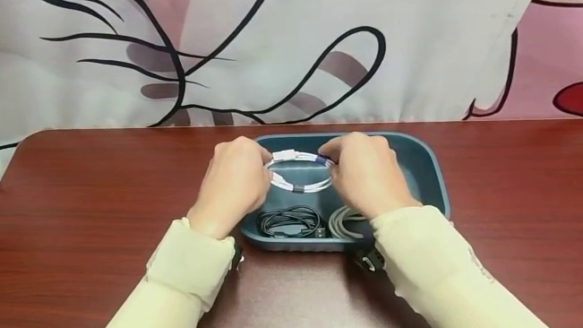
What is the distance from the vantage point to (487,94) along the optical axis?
1.956 feet

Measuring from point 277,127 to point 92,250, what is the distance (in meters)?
0.325

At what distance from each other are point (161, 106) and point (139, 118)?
5.4 cm

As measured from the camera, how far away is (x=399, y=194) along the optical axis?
0.388 meters

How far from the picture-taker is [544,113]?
626 millimetres

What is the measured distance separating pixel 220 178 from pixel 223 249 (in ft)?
0.249

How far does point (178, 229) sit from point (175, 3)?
0.883 feet

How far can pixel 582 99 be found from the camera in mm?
604

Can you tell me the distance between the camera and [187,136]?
0.652 meters

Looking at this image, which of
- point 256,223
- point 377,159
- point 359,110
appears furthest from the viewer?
point 359,110

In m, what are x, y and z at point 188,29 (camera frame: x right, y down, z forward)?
(-0.117, -0.170, 0.464)

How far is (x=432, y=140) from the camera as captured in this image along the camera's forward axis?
639 mm

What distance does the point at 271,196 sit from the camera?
1.840 feet

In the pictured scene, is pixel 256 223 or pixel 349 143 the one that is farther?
pixel 256 223

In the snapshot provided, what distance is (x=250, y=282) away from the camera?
49.3 cm

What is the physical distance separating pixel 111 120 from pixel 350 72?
36.8cm

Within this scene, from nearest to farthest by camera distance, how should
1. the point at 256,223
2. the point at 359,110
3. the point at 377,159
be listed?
1. the point at 377,159
2. the point at 256,223
3. the point at 359,110

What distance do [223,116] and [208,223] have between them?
294 mm

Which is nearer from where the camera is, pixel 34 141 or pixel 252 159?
pixel 252 159

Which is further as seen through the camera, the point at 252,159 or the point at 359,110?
the point at 359,110

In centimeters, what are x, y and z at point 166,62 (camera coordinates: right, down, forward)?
(-15.7, -14.2, 50.9)

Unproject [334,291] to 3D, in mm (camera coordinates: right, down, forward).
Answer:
(48, 161, 489)

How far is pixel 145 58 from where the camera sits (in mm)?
507
